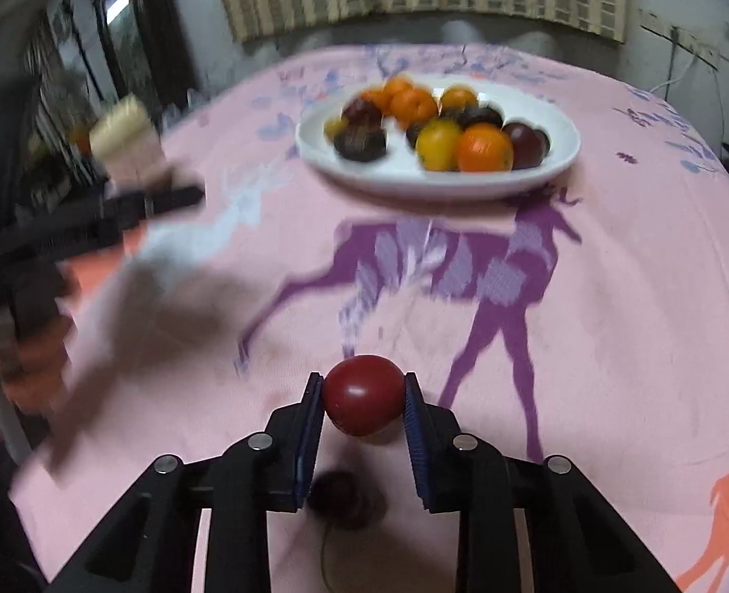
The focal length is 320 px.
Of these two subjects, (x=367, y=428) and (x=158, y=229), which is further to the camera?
(x=158, y=229)

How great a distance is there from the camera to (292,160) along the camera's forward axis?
0.28m

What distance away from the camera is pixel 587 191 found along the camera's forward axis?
19.8 cm

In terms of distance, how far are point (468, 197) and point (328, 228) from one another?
0.10m

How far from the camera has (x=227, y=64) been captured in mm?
1112

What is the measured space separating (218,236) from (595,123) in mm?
439

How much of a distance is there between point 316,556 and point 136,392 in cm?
14.6

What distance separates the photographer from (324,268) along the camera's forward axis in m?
0.19

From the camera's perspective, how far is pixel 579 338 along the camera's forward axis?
0.14 metres

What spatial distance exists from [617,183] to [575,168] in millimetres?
42

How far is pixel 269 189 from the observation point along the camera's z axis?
25.7 centimetres

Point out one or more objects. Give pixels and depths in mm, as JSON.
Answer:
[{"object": "red tomato", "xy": [362, 401], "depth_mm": 105}]

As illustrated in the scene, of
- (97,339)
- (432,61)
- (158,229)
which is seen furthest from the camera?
(432,61)

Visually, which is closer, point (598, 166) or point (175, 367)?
point (175, 367)

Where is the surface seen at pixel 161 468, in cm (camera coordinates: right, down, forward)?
(-5.2, 4.4, 6.1)

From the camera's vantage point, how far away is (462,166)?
0.610 feet

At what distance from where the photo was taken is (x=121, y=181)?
277 millimetres

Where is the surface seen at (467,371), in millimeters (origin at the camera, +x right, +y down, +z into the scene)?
(48, 35, 140)
